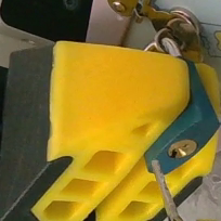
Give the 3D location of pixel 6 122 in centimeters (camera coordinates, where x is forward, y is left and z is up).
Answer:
(13.7, 3.1, -0.3)

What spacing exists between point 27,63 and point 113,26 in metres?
0.029

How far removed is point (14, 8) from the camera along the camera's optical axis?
7.02 inches

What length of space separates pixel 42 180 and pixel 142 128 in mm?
29

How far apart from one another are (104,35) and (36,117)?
1.66 inches

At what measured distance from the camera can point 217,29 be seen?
114 mm

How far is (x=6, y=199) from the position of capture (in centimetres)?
12.6

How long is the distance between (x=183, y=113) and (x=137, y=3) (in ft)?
0.126

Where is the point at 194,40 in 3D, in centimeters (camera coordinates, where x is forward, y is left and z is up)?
(12.0, -2.4, 2.0)

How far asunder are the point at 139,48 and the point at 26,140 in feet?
0.157

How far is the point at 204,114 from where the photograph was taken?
0.103 metres

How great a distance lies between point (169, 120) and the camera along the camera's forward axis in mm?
108

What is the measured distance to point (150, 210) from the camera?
142mm

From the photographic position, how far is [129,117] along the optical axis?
0.106 metres

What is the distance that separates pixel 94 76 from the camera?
0.369 feet

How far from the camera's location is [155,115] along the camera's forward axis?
106mm

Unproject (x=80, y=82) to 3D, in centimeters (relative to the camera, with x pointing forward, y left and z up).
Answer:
(11.2, 0.7, 0.7)
